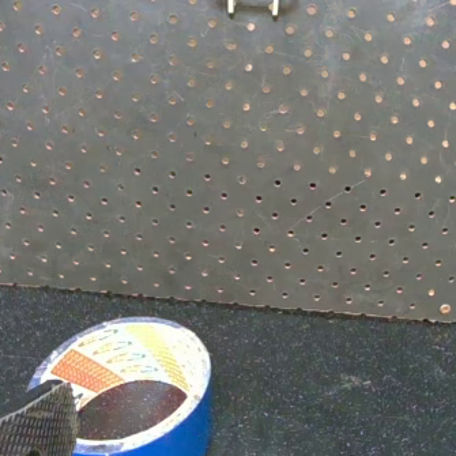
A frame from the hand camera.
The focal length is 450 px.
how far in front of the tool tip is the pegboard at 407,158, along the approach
237 millimetres
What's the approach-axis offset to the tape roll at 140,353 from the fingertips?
137 millimetres
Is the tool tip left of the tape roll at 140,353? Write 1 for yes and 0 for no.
0
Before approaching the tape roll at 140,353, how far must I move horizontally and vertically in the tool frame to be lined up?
90 millimetres to the left, 113 millimetres down
